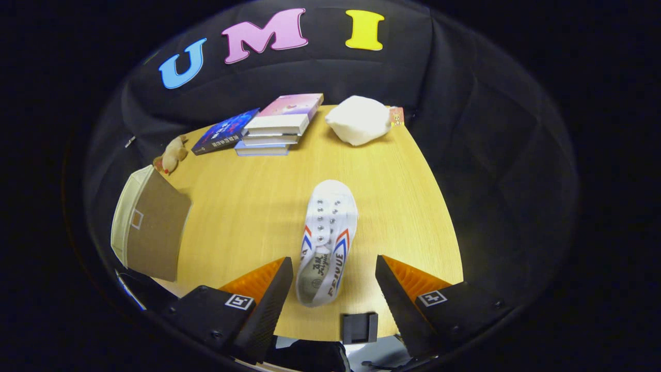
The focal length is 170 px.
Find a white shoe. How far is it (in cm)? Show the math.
Location: (326, 243)
Edges: (302, 240), (349, 247)
Span in the image = √((349 − 302)² + (247 − 240)²) = 48 px
Real span ≈ 6.8 cm
Distance = focal length × real span ÷ span in the image = 170 × 6.8 ÷ 48 = 24.1 cm
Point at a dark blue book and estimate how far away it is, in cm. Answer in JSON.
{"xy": [224, 132], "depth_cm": 43.7}
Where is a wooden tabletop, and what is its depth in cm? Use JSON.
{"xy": [248, 207], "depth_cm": 33.3}
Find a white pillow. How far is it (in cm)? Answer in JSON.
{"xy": [359, 120], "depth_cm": 36.3}
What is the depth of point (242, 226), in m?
0.306
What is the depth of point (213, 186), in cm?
37.8
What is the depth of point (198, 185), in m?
0.385
